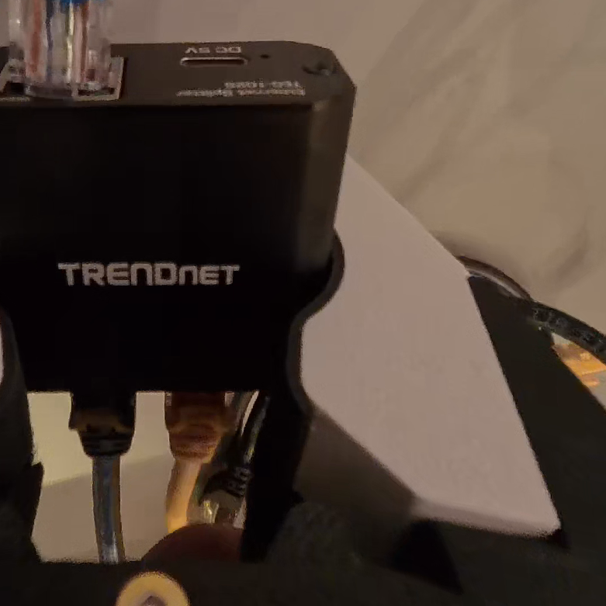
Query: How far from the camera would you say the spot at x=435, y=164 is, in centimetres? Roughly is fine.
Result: 23 cm
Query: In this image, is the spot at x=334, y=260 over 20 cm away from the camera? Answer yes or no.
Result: no
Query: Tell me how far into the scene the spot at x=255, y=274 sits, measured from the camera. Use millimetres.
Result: 89 mm
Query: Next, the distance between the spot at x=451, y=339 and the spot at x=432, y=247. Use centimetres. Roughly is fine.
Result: 2 cm
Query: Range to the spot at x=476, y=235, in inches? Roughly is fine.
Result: 10 in
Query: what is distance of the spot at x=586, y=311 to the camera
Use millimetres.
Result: 302 mm
